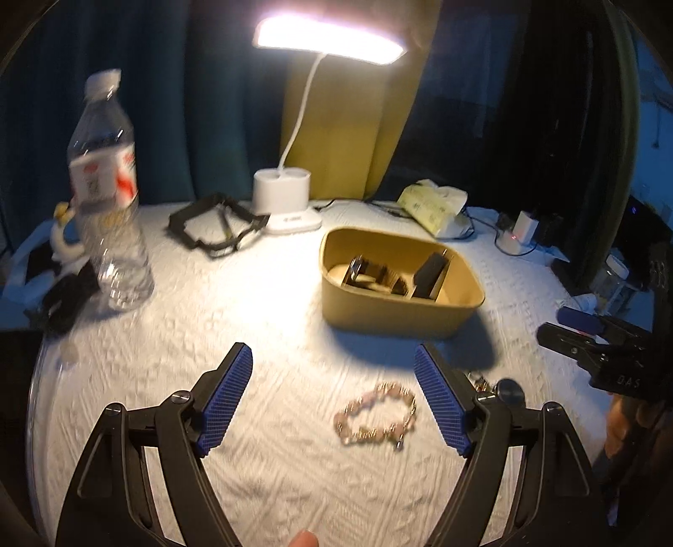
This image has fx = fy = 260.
camera range to the yellow tissue pack located at x=433, y=206: 40.8cm
pixel x=204, y=359 distance from viewpoint: 18.3cm
far object pixel x=450, y=215 vs the tray located at x=394, y=311: pixel x=450, y=215
greater camera distance (the white lamp located at x=286, y=206, pixel x=229, y=369): the white lamp located at x=286, y=206
